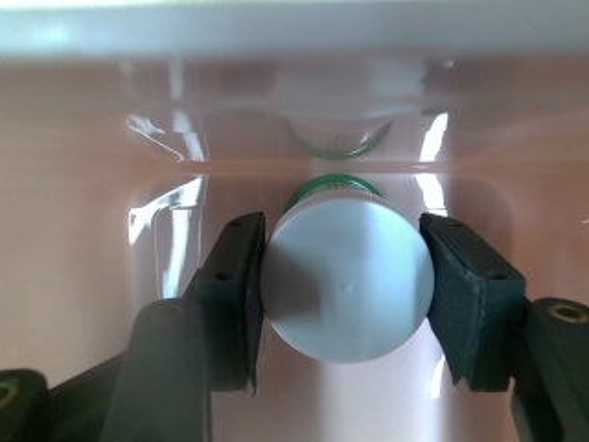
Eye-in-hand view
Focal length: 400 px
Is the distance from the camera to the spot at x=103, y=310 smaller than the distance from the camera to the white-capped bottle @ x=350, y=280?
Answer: Nope.
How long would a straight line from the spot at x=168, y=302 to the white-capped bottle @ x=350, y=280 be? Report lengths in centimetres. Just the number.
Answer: 3.7
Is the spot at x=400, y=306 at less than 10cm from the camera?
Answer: Yep.
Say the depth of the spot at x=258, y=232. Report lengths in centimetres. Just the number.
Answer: 9.4
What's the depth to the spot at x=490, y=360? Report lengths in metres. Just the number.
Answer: 0.072
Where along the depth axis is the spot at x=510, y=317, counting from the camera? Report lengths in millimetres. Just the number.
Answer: 70
